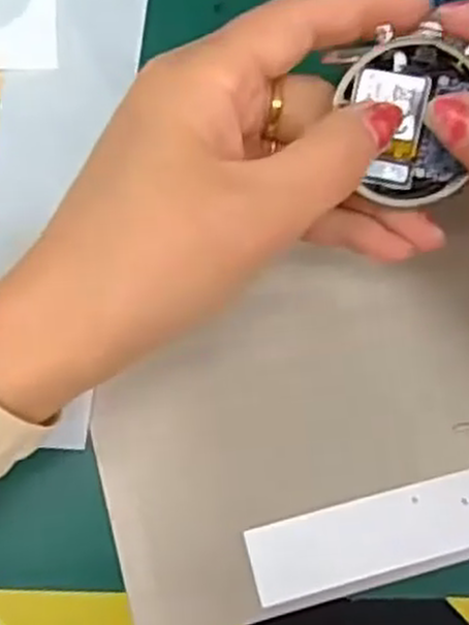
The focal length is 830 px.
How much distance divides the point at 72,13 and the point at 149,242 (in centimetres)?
12.7

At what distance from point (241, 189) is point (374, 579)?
0.141 meters

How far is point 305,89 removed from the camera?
8.78 inches

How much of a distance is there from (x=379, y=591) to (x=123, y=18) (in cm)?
21.1

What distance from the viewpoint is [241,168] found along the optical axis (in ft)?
0.656

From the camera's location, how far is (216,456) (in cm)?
27.8

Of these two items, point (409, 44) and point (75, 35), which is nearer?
point (409, 44)

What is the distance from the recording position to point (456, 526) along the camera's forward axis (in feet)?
0.894

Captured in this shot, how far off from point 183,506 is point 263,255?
106mm

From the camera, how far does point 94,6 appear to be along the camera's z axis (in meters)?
0.285

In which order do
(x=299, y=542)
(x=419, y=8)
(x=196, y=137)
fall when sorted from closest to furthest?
(x=196, y=137) → (x=419, y=8) → (x=299, y=542)

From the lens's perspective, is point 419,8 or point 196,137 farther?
point 419,8

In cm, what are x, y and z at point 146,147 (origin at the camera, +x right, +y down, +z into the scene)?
(-2.1, -4.0, 19.9)

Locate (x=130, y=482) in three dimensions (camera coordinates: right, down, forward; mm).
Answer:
(-33, 54, 270)

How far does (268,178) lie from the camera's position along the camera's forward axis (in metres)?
0.201

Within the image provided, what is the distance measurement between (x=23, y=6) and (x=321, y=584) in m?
0.217

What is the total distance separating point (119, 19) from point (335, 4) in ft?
0.335

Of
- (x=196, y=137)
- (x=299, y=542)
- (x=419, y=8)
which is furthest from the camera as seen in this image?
(x=299, y=542)

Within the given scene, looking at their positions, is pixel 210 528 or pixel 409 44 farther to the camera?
pixel 210 528

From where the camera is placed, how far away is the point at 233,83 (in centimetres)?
20.2

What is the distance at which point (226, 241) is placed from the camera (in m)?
0.200

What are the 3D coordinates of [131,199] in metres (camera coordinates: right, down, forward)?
(-0.025, -0.027, 0.200)

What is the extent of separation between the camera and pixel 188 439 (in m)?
0.276
